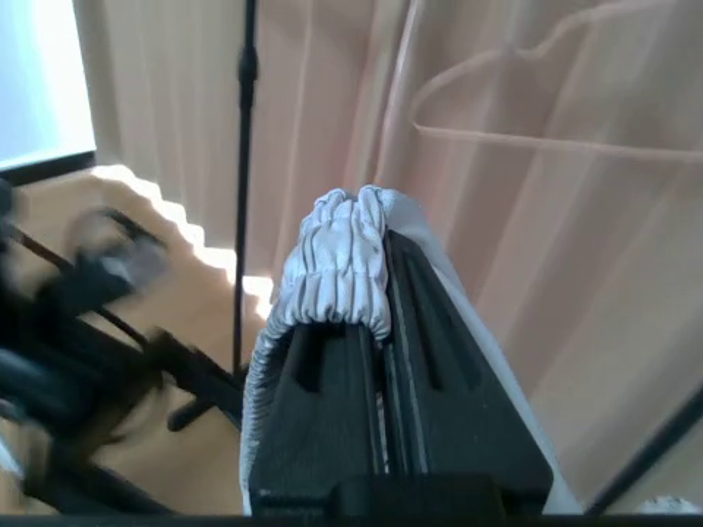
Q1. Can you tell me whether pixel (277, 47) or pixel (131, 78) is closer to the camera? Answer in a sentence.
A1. Pixel (277, 47) is closest.

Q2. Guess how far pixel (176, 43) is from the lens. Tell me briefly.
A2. 1084mm or so.

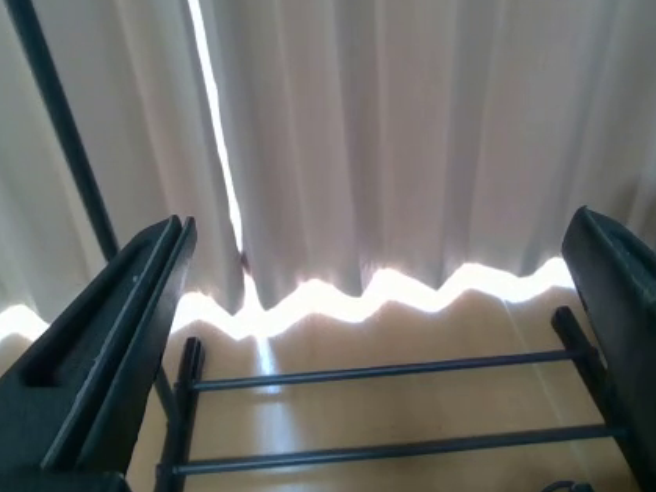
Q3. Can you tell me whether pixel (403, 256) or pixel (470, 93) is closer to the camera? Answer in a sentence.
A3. Pixel (470, 93) is closest.

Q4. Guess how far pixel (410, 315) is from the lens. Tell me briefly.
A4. 1070mm or so.

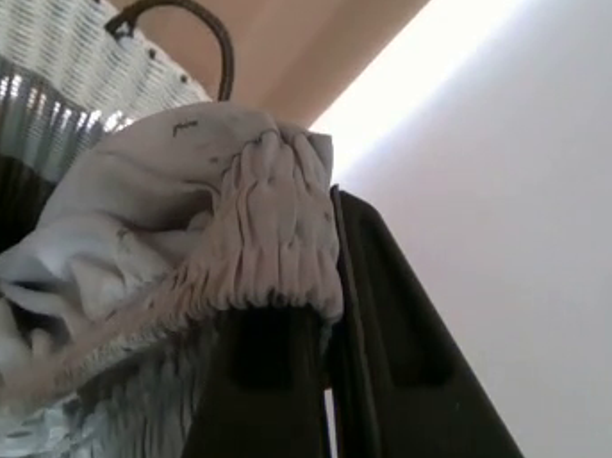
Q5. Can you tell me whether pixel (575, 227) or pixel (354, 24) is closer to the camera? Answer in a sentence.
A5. Pixel (575, 227) is closest.

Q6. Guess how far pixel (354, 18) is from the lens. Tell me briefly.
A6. 855mm or so.

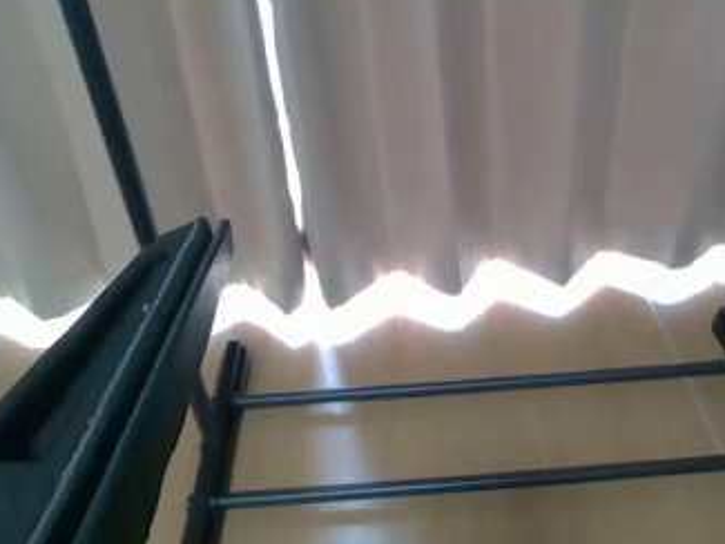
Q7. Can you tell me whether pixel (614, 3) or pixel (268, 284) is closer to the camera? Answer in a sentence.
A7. Pixel (614, 3) is closest.

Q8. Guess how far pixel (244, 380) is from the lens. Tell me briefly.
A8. 1068mm or so.

